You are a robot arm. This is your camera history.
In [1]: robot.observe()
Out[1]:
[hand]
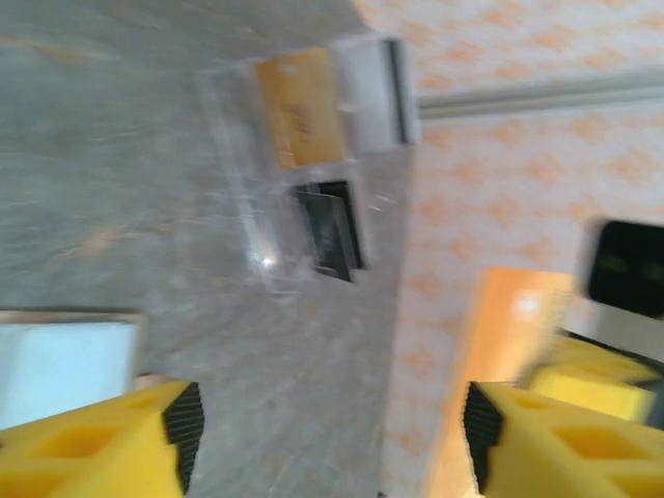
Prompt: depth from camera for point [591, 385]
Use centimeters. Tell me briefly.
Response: The estimated depth of point [591, 385] from the camera is 12.9cm.

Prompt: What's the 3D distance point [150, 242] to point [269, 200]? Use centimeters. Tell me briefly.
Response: The 3D distance between point [150, 242] and point [269, 200] comes to 12.2cm.

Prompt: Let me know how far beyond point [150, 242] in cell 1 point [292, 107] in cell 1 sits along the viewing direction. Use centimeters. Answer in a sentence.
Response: The front-to-back separation from point [150, 242] in cell 1 back to point [292, 107] in cell 1 is 5.1cm.

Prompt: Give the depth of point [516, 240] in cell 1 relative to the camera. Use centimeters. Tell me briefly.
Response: The camera is separated from point [516, 240] in cell 1 by 69.6cm.

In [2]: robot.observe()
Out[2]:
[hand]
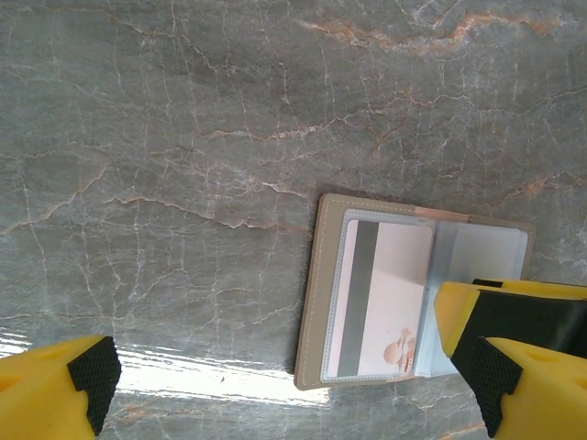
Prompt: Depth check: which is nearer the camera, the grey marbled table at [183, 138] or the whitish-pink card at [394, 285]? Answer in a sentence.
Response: Comparing how far the grey marbled table at [183, 138] and the whitish-pink card at [394, 285] are from the camera, the nearer is the grey marbled table.

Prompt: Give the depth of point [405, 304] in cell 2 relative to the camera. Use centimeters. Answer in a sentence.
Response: The z-distance from the camera to point [405, 304] in cell 2 is 20.3cm.

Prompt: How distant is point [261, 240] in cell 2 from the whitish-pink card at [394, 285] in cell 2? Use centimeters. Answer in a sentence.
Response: From the whitish-pink card at [394, 285] in cell 2 to point [261, 240] in cell 2 it is 7.9cm.

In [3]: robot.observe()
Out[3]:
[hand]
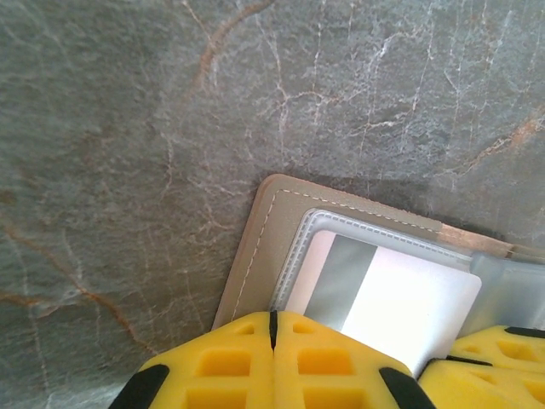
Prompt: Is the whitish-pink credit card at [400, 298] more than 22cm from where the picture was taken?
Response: No

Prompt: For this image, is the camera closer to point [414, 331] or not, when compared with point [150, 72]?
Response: No

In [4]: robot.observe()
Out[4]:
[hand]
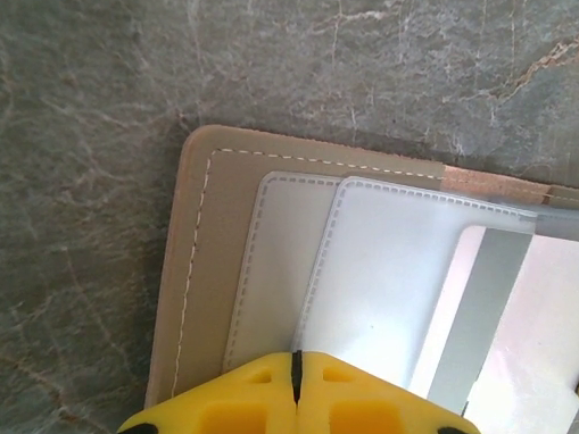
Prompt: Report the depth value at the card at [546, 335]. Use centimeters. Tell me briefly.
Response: The camera depth at the card at [546, 335] is 11.5cm.

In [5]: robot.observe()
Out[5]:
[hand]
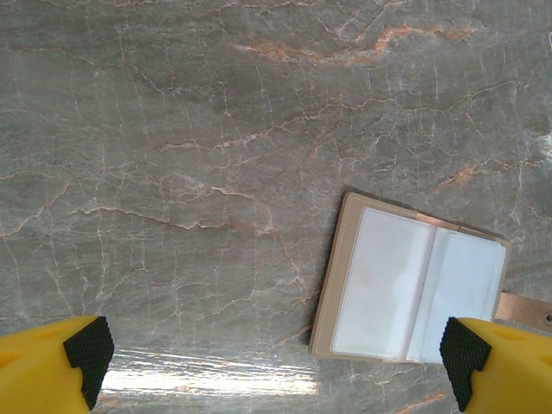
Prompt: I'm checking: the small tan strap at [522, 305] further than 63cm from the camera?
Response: No

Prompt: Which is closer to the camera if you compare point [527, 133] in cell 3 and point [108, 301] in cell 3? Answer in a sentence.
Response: Between point [108, 301] in cell 3 and point [527, 133] in cell 3, the nearer to the camera turns out to be point [108, 301] in cell 3.

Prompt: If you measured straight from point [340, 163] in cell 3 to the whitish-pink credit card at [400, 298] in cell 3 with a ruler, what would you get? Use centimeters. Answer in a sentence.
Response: Going straight from point [340, 163] in cell 3 to the whitish-pink credit card at [400, 298] in cell 3 covers 4.7cm.

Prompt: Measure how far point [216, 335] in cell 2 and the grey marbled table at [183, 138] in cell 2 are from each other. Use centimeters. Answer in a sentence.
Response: From point [216, 335] in cell 2 to the grey marbled table at [183, 138] in cell 2 it is 9.5cm.

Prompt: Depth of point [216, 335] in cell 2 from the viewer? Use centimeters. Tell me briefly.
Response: The camera depth at point [216, 335] in cell 2 is 17.8cm.

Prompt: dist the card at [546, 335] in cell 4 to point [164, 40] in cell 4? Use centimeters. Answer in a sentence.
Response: The 3D distance between the card at [546, 335] in cell 4 and point [164, 40] in cell 4 comes to 11.4cm.

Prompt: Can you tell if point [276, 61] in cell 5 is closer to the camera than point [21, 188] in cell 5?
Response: No

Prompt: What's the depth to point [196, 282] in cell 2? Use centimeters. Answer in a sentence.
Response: The photo places point [196, 282] in cell 2 at a depth of 17.1cm.

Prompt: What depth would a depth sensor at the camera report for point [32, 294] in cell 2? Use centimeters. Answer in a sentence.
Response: The z-distance from the camera to point [32, 294] in cell 2 is 14.8cm.

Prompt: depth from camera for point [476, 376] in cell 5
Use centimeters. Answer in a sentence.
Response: The distance from the camera to point [476, 376] in cell 5 is 8.0cm.

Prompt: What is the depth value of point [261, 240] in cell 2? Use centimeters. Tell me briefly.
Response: From the lens, point [261, 240] in cell 2 is about 17.9cm away.

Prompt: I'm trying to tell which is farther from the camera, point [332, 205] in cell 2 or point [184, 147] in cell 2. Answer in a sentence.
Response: Of point [332, 205] in cell 2 and point [184, 147] in cell 2, the one farther from the camera is point [332, 205] in cell 2.

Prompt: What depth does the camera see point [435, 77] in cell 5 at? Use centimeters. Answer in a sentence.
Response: Along the camera's viewing axis, point [435, 77] in cell 5 is 23.4cm out.

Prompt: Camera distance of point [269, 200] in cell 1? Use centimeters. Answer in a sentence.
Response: The distance between the lens and point [269, 200] in cell 1 is 36.2cm.

